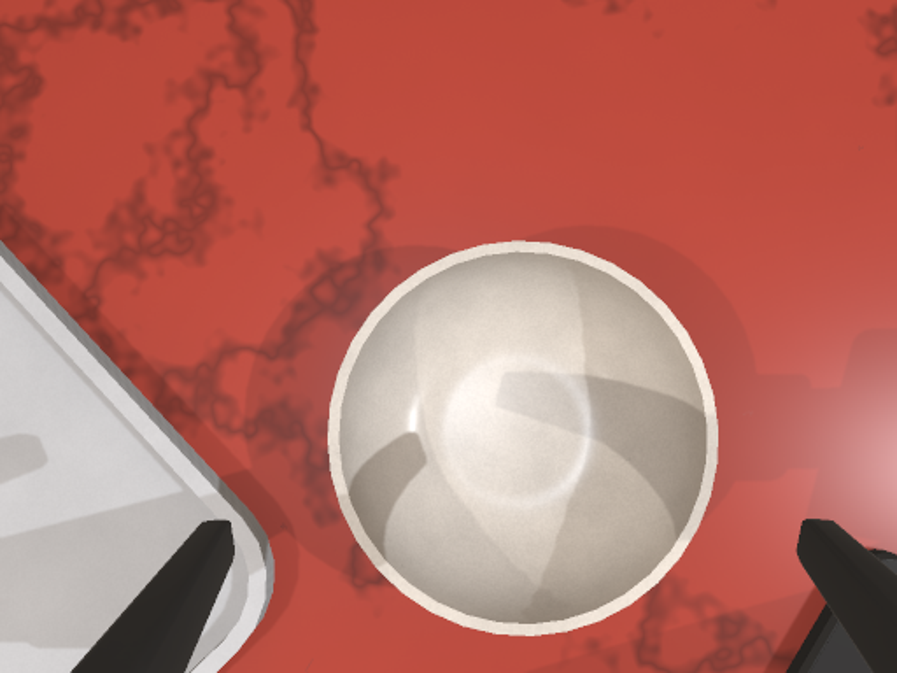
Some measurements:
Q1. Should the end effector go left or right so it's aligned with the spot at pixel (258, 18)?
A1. left

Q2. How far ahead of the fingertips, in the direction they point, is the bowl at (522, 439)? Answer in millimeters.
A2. 79 millimetres

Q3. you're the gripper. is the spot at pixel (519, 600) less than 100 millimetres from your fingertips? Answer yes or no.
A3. yes

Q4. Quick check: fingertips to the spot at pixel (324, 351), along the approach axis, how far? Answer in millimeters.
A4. 93 millimetres

